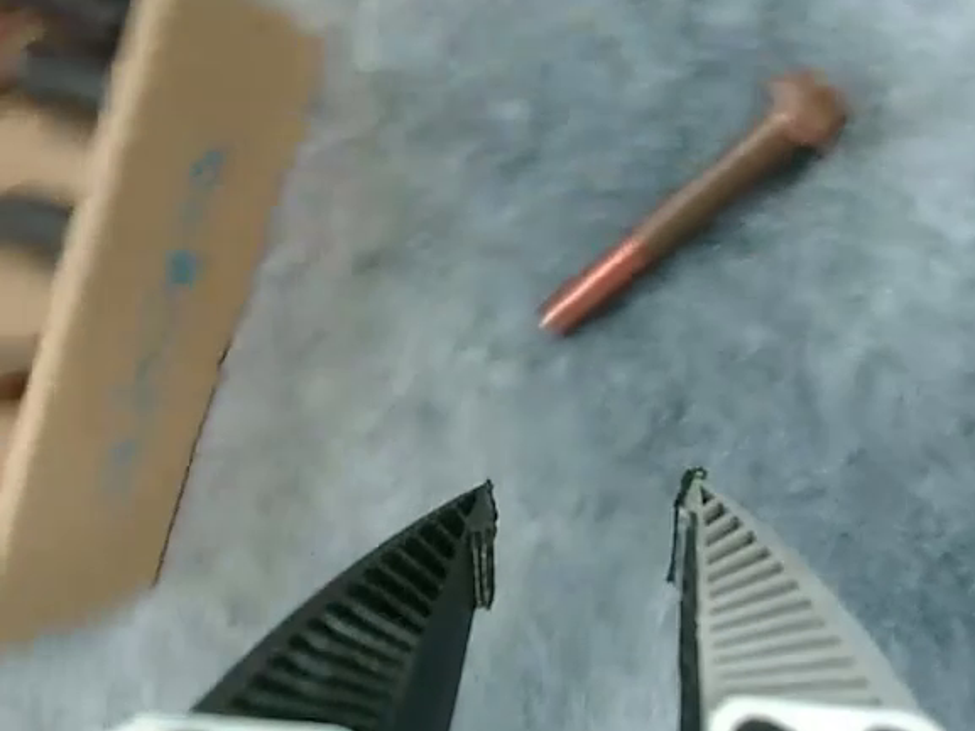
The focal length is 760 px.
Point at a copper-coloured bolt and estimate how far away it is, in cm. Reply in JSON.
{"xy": [693, 201], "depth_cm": 16.2}
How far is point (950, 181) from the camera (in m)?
0.154
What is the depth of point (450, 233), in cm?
18.3
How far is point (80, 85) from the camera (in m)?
0.189
